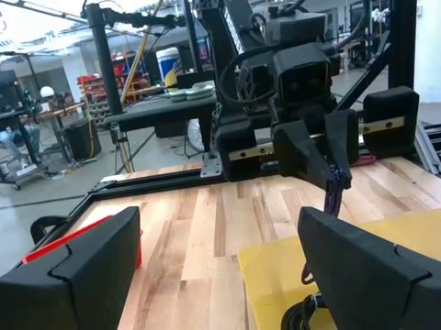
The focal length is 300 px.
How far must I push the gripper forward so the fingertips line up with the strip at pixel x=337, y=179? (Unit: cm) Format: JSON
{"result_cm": 11.7}

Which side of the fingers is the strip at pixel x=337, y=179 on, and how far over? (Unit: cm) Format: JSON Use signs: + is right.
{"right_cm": 10.1}

